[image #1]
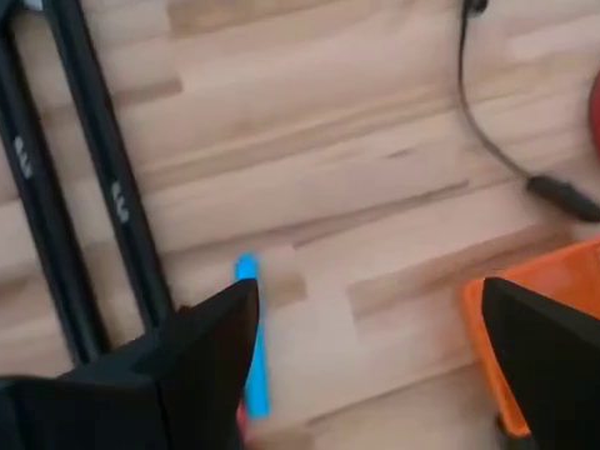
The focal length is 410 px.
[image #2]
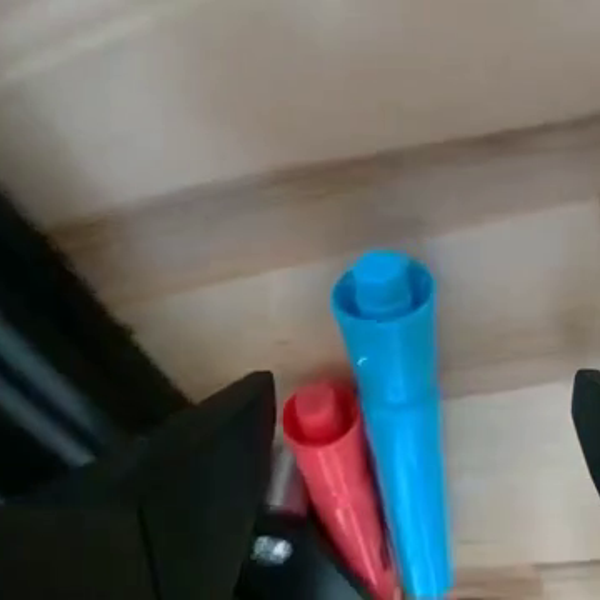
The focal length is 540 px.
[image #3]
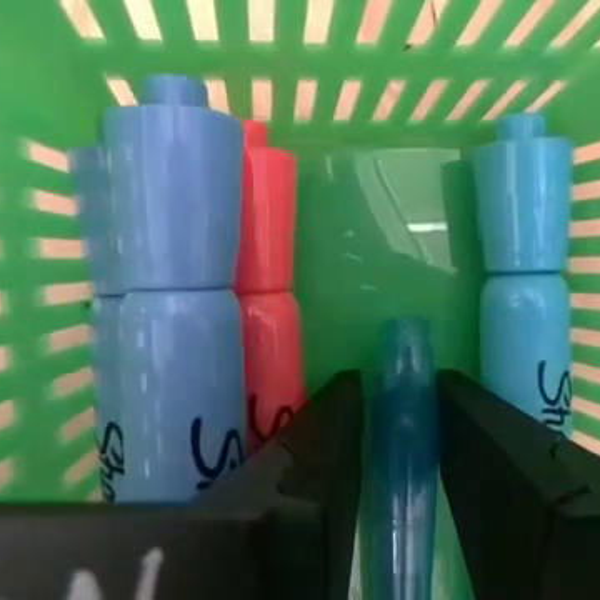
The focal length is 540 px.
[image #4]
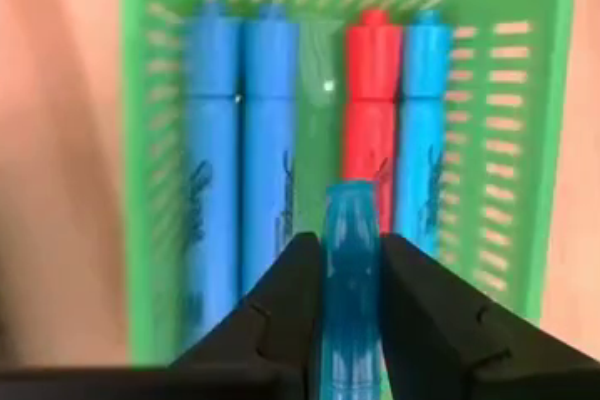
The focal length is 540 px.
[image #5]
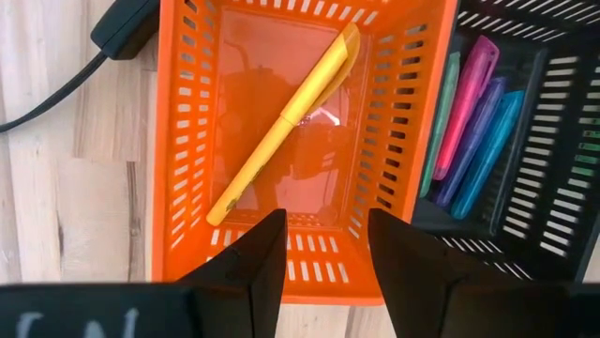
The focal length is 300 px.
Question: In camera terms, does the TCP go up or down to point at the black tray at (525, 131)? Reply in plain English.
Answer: Should be up.

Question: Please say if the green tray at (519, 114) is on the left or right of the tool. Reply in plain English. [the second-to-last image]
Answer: Going by the photo, right.

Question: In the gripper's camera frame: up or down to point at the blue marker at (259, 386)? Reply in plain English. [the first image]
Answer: I'd say down.

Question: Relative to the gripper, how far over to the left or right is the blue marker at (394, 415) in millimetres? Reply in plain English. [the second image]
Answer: Looks like 8 mm to the left.

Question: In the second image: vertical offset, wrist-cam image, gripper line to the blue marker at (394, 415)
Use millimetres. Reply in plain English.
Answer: Around 2 mm down, I think.

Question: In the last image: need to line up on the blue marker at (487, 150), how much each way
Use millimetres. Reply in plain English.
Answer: Needs 107 mm to the right and 3 mm up to point at the blue marker at (487, 150).

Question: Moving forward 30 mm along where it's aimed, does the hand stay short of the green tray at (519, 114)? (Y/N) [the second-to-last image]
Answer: Y

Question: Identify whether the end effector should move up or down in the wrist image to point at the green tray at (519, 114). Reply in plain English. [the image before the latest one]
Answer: Up, as the camera sees it.

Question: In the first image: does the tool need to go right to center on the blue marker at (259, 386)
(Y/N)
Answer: N

